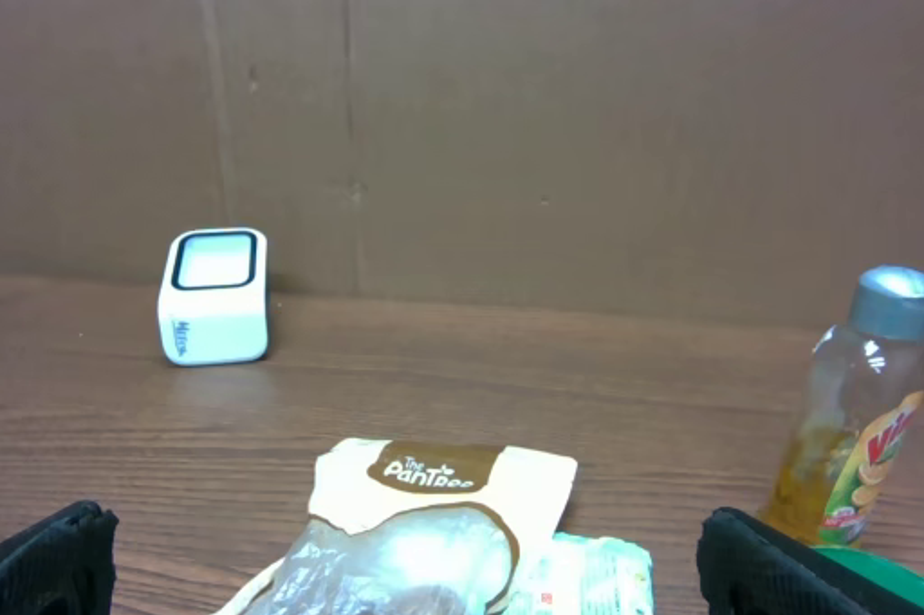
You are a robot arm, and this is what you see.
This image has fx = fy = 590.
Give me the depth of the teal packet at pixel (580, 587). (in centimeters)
About 27.4 centimeters.
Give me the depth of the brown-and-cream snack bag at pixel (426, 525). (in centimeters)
About 28.8 centimeters.
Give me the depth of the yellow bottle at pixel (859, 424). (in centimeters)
About 27.1 centimeters.
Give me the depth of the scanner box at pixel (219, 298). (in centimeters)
About 49.8 centimeters.
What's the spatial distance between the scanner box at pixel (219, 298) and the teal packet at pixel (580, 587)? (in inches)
That's roughly 14.3 inches.
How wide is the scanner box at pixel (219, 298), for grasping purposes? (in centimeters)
Approximately 9.2 centimeters.
